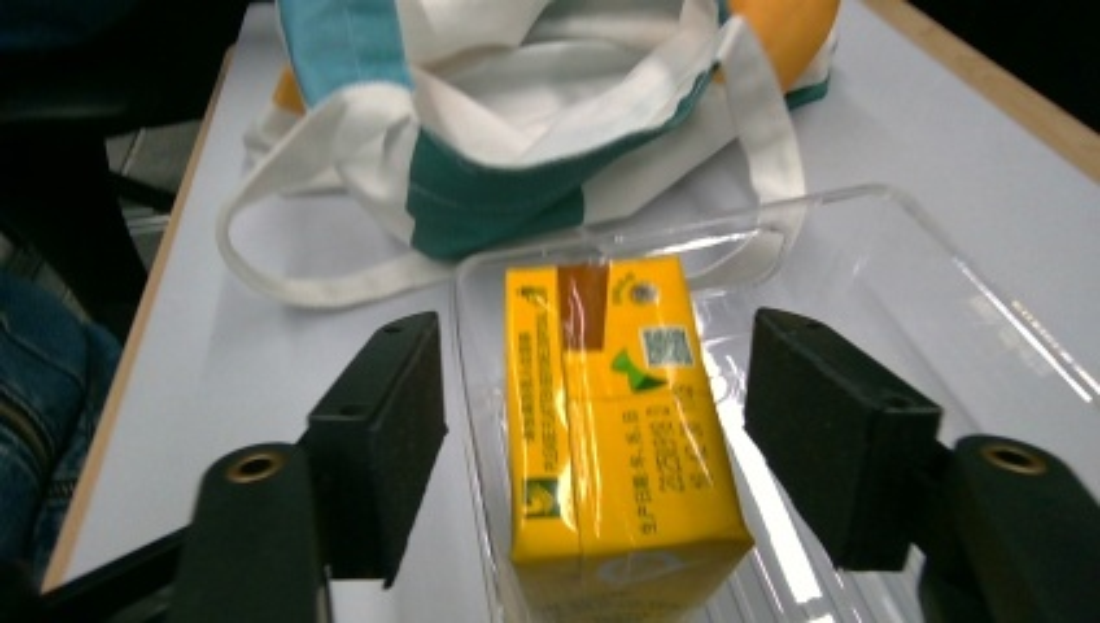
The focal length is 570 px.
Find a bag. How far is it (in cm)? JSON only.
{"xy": [597, 76], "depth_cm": 38.7}
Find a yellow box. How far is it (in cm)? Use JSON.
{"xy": [631, 538], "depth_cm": 9.1}
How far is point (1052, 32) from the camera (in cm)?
120.2
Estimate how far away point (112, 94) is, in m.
0.38
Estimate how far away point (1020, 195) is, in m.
0.31
